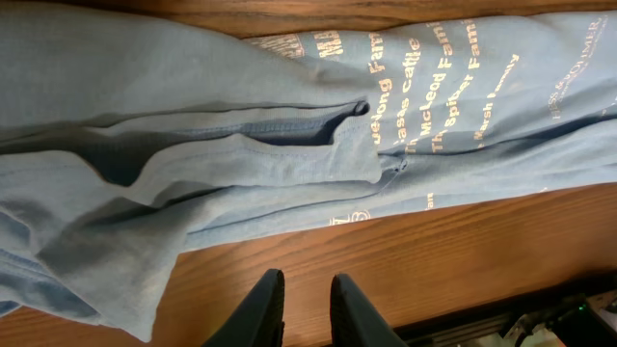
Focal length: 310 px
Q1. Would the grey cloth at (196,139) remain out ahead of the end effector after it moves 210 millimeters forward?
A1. No.

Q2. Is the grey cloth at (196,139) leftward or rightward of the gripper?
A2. Left, that's it.

